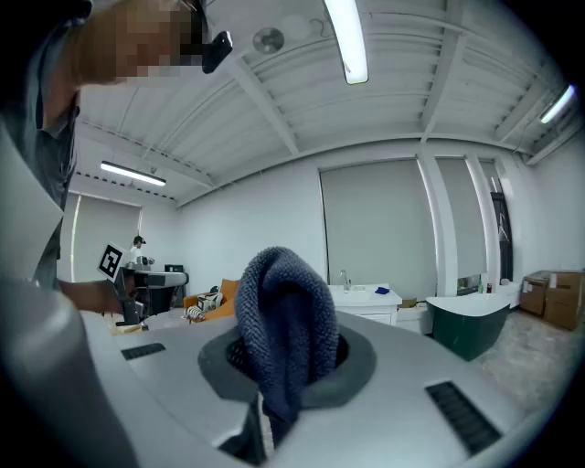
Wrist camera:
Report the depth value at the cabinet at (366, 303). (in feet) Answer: 3.5 ft.
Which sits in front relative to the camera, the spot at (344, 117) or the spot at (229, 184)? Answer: The spot at (344, 117).
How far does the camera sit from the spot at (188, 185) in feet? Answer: 8.6 ft.
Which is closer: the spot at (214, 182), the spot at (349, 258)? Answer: The spot at (349, 258).
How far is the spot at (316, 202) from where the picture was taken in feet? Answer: 6.2 ft.
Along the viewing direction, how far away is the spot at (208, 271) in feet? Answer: 8.4 ft.
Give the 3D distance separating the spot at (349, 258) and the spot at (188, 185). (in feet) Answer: 11.8 ft.
